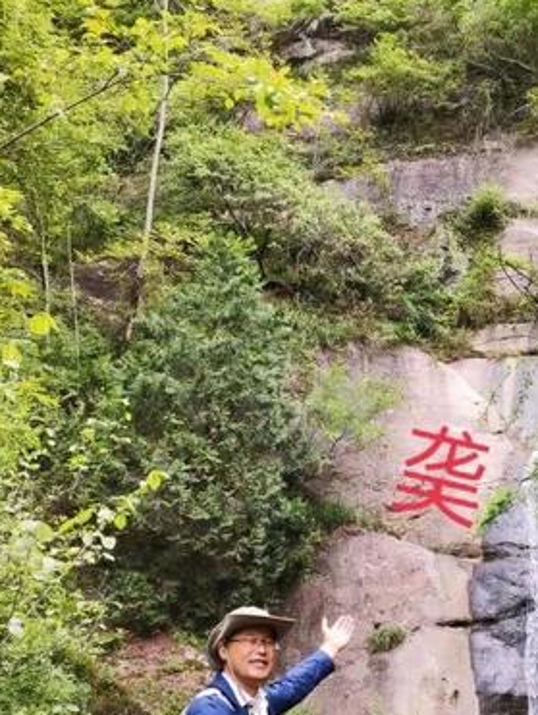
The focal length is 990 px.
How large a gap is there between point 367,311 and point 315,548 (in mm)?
4979

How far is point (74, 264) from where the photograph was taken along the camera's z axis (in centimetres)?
1767

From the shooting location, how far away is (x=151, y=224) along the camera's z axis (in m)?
16.7

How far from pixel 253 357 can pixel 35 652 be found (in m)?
9.65

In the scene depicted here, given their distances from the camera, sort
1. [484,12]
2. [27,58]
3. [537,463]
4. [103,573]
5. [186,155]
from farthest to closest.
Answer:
[484,12] → [186,155] → [103,573] → [27,58] → [537,463]

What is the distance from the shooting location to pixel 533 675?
14028mm

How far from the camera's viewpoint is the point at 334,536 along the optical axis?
16.1 m

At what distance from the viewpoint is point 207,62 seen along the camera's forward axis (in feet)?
10.8

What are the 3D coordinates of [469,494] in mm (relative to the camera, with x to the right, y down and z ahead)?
(3412, 2327, 16505)

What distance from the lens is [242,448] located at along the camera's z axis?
14.7 meters

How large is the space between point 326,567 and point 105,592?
12.0 feet

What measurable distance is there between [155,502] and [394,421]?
5206mm

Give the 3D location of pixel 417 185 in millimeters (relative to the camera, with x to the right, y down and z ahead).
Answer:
(3127, -3559, 20836)

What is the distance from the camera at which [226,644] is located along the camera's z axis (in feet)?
11.5

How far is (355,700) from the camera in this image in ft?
47.1

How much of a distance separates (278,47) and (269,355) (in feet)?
32.7

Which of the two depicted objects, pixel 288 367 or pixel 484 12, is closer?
pixel 288 367

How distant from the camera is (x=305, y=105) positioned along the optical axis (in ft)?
10.5

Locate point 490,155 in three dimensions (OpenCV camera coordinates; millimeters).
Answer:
(4726, -4281, 21056)

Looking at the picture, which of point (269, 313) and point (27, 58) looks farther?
point (269, 313)

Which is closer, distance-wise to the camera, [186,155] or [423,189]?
[186,155]

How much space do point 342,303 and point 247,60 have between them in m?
15.8

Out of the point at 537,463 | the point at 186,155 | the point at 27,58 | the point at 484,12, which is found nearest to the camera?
the point at 537,463
